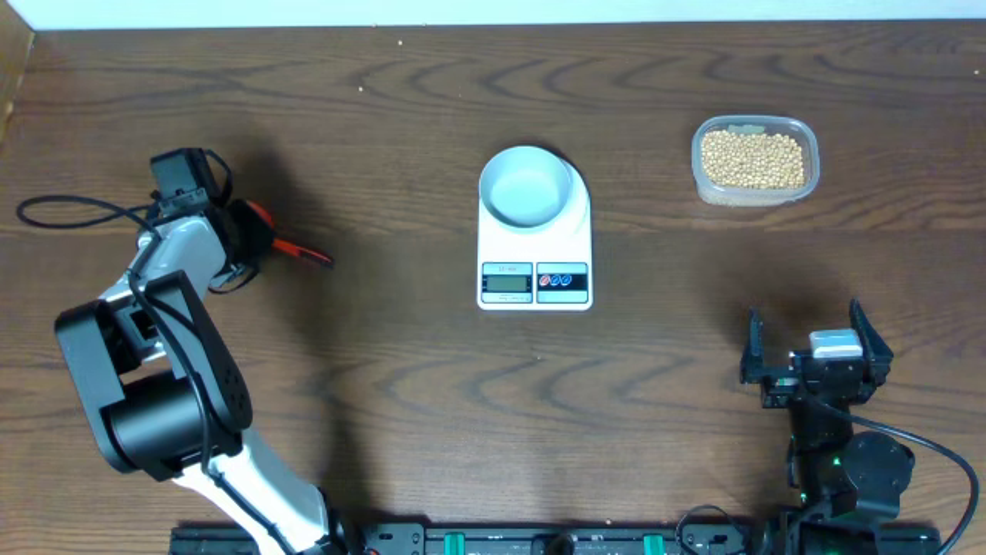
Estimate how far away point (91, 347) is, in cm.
48.9
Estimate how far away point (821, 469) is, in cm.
63.0
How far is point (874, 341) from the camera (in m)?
0.691
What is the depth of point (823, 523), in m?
0.649
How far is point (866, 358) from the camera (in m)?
0.705
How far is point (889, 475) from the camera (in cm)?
58.1
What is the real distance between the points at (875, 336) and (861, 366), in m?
0.046
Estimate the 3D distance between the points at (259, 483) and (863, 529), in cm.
53.9
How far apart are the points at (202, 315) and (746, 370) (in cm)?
50.9
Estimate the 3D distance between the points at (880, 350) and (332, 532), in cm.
56.8
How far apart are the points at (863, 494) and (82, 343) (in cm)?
61.0
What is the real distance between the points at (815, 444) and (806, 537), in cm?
8.7
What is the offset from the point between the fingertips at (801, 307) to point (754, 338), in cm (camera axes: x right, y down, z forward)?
-5.9, 3.1, -2.2
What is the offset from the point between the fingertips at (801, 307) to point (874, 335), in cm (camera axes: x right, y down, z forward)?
4.8, 2.5, -5.4
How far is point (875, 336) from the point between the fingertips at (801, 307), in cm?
7.9
